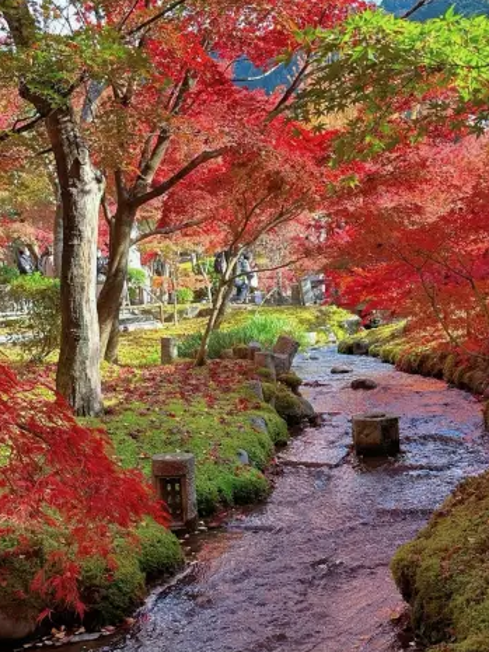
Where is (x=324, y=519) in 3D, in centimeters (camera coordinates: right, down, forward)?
(93, 227, 910)

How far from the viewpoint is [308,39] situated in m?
5.01

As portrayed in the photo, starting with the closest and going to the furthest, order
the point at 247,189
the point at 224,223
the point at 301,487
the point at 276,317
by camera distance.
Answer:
1. the point at 301,487
2. the point at 247,189
3. the point at 224,223
4. the point at 276,317

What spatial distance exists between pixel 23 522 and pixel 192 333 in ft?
54.5

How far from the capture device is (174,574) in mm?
7471

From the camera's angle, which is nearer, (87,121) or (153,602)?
(153,602)

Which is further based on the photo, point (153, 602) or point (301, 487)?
point (301, 487)

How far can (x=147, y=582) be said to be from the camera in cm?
720

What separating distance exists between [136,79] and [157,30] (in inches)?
24.8

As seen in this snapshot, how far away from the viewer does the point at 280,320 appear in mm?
25941

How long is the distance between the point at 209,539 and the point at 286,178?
8107mm

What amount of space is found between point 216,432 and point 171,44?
5.25 metres

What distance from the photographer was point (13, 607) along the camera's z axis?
6039 millimetres

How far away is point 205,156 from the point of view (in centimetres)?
1296

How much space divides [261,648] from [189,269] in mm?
31336

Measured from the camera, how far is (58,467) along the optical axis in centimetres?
573

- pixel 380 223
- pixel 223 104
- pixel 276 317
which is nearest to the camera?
pixel 380 223

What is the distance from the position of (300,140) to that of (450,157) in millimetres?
7339

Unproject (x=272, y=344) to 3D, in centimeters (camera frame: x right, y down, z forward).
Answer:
(75, 51, 2113)

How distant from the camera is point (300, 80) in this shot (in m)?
12.1

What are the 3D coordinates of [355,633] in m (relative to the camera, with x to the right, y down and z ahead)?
(0.88, 2.45, 6.16)

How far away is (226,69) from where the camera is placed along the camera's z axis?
13.1 meters

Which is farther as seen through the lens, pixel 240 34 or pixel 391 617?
pixel 240 34
